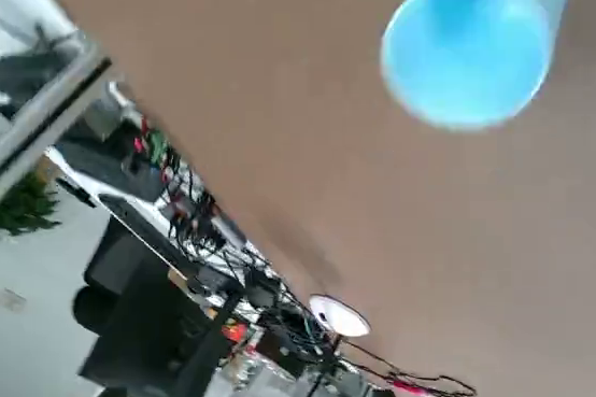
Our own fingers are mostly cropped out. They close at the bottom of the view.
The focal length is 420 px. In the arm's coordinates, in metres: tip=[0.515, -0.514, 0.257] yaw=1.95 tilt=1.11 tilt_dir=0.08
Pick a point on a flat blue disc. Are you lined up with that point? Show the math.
Flat blue disc: at (467, 55)
Going straight down, the gripper lands at: (457, 55)
Gap right in the image ≈ 0.004 m
Gap up in the image ≈ 0.000 m
Image right, in the arm's axes = (cos(yaw), sin(yaw)) = (cos(1.95), sin(1.95)) = (-0.370, 0.929)
Image up, in the arm's axes = (-sin(yaw), cos(yaw)) = (-0.929, -0.370)
Move = gap right × image right + gap up × image up = 0.004 × (-0.370, 0.929) + 0.000 × (-0.929, -0.370) = (-0.001, 0.004) m
New position = tip + move = (0.515, -0.514) + (-0.001, 0.004) = (0.514, -0.510) m
Length of the move = √((-0.001)² + 0.004²) = 0.004 m
Lined up (within 0.02 m)? 0.004 < 0.02, so yes
